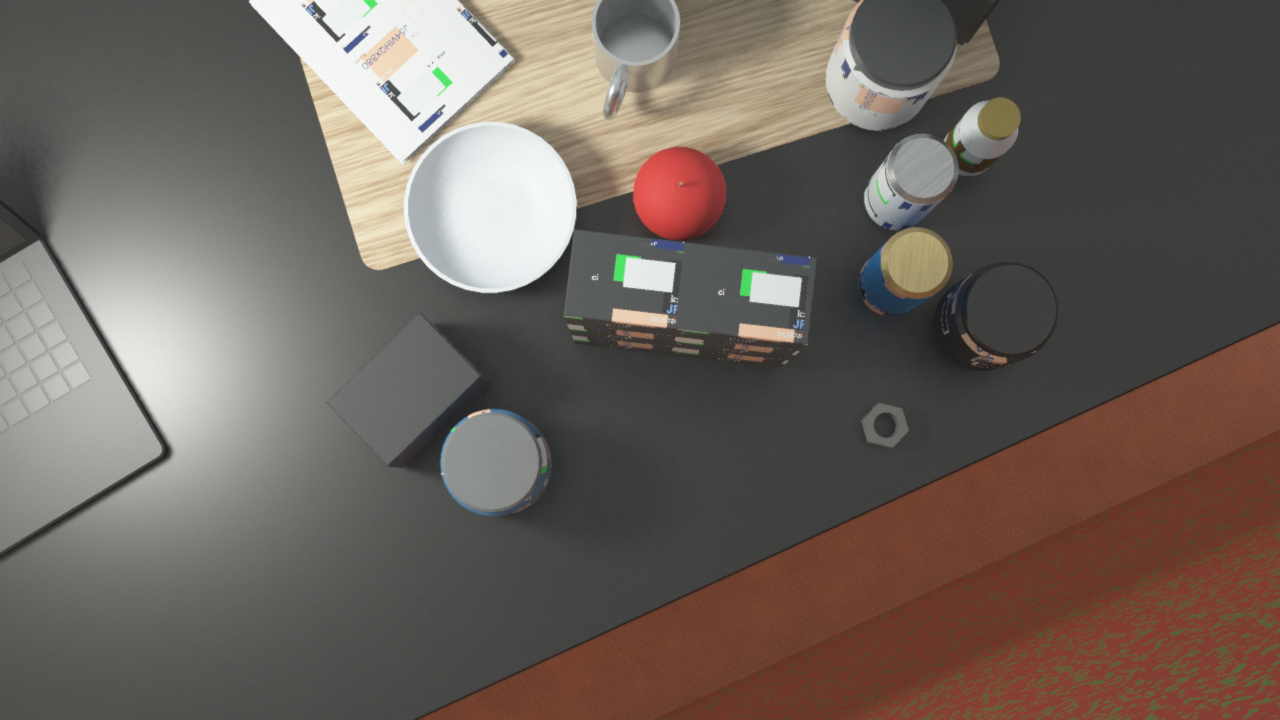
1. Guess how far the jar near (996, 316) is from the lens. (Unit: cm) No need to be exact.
Approx. 125 centimeters
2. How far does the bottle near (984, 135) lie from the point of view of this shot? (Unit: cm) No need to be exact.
Approx. 127 centimeters
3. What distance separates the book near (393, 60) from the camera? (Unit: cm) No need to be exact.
Approx. 137 centimeters
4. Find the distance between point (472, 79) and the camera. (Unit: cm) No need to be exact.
Approx. 137 centimeters
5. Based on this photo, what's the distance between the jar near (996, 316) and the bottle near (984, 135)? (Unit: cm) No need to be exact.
Approx. 14 centimeters
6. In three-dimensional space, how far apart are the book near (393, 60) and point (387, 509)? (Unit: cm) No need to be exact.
Approx. 37 centimeters
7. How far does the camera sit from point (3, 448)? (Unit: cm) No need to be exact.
Approx. 135 centimeters
